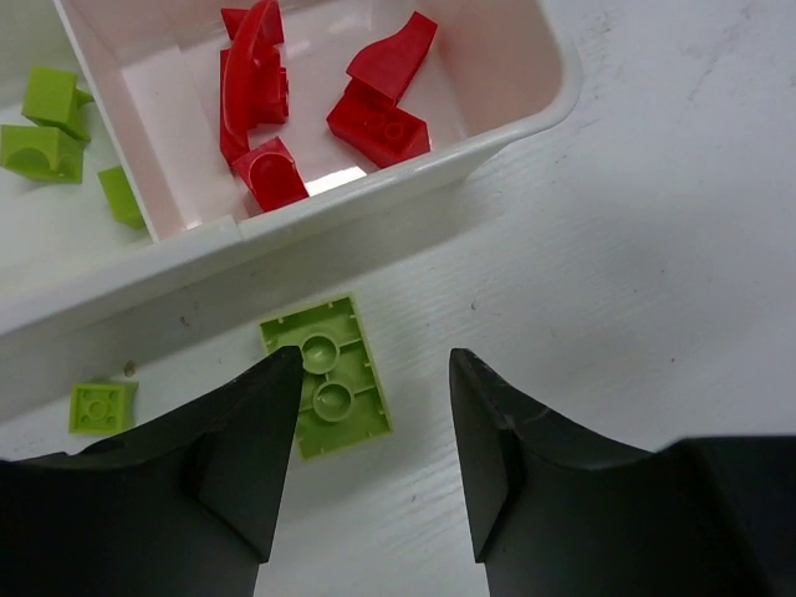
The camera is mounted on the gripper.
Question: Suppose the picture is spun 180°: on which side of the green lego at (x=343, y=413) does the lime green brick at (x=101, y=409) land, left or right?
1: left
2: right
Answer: 2

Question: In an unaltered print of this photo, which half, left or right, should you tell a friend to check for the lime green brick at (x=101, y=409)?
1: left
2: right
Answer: 1

